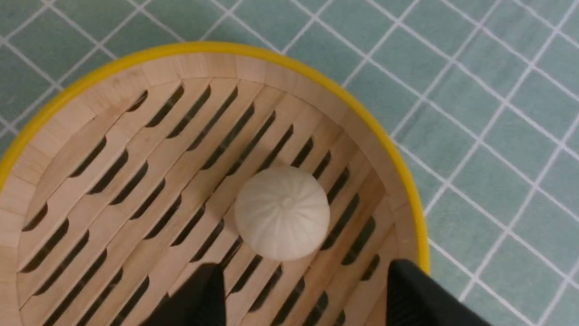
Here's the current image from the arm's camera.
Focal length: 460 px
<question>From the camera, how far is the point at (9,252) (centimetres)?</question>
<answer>approximately 23.5 centimetres</answer>
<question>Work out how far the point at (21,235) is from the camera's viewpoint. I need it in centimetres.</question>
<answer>approximately 24.7 centimetres</answer>
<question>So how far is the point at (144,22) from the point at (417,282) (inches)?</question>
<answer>approximately 11.6 inches</answer>
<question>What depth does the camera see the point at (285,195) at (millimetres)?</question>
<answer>approximately 234 millimetres</answer>
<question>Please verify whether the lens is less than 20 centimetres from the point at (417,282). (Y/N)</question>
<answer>Y</answer>
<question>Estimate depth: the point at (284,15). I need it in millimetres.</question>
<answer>approximately 344 millimetres</answer>
